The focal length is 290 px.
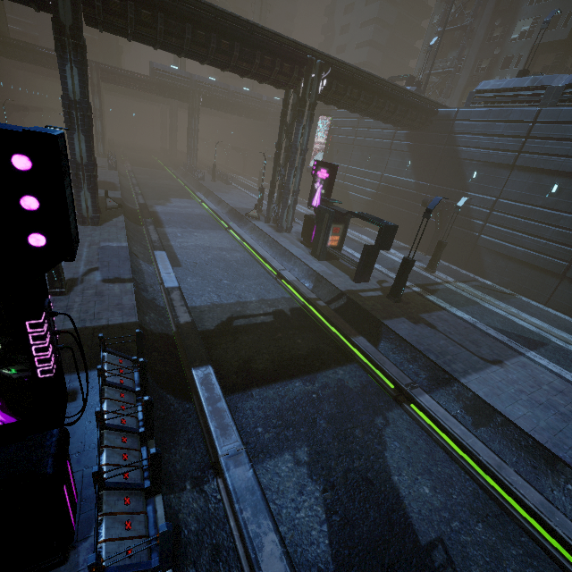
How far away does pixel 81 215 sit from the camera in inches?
666

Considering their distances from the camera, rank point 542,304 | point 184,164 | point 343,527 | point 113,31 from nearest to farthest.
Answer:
1. point 343,527
2. point 113,31
3. point 542,304
4. point 184,164

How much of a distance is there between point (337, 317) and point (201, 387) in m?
7.34

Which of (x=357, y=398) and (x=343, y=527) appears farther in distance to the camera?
(x=357, y=398)

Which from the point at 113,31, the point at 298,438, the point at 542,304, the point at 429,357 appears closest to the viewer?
the point at 298,438

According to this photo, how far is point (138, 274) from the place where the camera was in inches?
557

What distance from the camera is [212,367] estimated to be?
30.2 ft

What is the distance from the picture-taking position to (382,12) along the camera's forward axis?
47.5 meters

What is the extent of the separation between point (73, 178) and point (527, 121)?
96.6ft

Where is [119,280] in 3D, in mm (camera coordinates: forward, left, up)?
(12320, 7180, 250)

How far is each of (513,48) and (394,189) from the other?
21737 mm

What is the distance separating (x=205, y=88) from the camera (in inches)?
1789

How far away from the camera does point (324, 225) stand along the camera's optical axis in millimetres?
18719

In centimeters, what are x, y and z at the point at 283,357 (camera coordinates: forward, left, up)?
(1142, 9, -287)

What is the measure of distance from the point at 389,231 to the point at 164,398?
13.0m

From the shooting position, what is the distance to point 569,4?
2781cm

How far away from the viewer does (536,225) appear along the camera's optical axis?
1973 cm

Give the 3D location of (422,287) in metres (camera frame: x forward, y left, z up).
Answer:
(18.53, -8.83, -0.09)

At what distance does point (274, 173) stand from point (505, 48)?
1273 inches

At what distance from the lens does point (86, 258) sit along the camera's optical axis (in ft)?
44.4

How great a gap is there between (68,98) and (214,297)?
12.4m

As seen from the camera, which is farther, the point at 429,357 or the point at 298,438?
the point at 429,357
